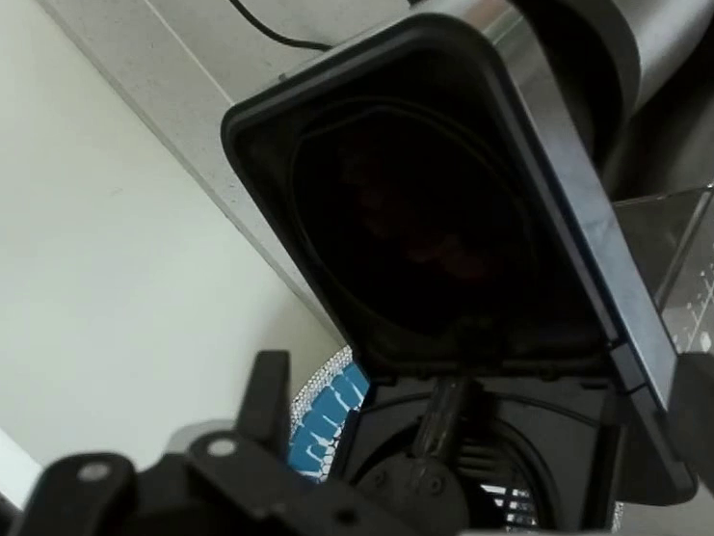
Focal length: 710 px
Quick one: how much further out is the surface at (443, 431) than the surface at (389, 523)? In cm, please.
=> ~24.3 cm
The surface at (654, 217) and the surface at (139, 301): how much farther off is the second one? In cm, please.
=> ~37.1 cm
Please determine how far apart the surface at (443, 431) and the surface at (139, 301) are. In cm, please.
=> ~52.2 cm
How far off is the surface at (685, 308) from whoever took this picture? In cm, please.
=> ~35.2 cm
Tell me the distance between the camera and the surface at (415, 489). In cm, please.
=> ~31.5 cm
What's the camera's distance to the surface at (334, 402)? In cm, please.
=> ~76.6 cm
